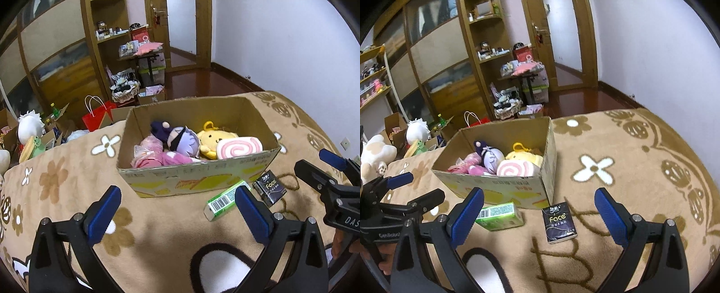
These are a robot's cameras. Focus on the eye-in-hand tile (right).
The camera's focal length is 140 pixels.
<question>Which is the more distant of the surface at column 535, row 133 and the box located at column 494, row 187?</question>
<answer>surface at column 535, row 133</answer>
<question>need distance the surface at column 535, row 133 to the surface at column 502, row 58
I need it in cm.</question>
<answer>133.8</answer>
<question>camera to the black pack located at column 559, row 222 distance pls
I need it in cm.</question>
<answer>19.7</answer>
<question>Tell me how far into the scene the green pack located at column 499, row 216 sits, measured from the camera. I need it in cm.</question>
<answer>19.5</answer>
